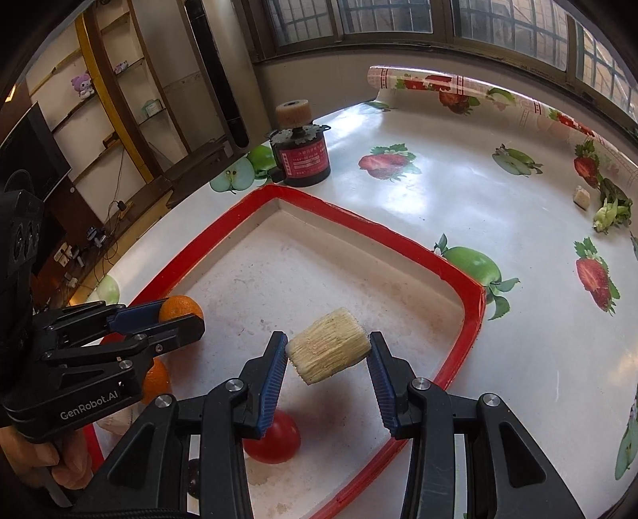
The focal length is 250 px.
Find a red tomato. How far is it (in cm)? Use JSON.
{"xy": [280, 442], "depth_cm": 9.7}
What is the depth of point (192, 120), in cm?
143.2
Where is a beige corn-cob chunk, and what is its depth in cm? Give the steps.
Position in the image: (335, 341)
Edges: (295, 365), (361, 327)
Size in pixels = sqrt((361 - 295)**2 + (365 - 327)**2) = 76 px
Real size ~ 3.6 cm
Distance = focal length * real size / size in pixels = 250 * 3.6 / 76 = 11.8 cm
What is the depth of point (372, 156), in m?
0.273
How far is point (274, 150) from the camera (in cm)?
23.1
